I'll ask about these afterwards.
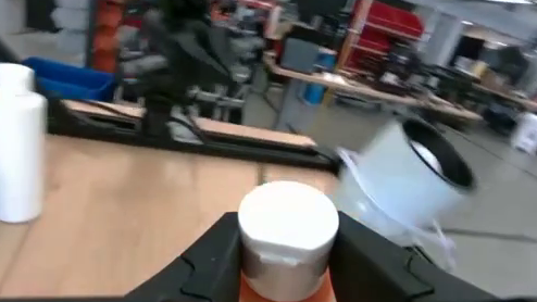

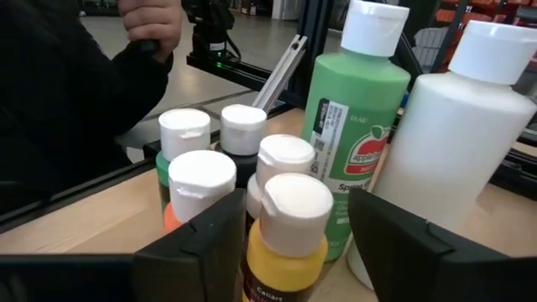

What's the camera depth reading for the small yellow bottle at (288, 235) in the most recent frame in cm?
9.5 cm, roughly.
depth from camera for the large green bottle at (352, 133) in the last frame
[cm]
Maybe 13.8 cm.
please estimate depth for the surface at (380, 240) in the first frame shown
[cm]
It's 8.4 cm away.
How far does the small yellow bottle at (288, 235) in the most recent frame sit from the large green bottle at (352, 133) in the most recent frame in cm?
About 6.7 cm, straight-line.
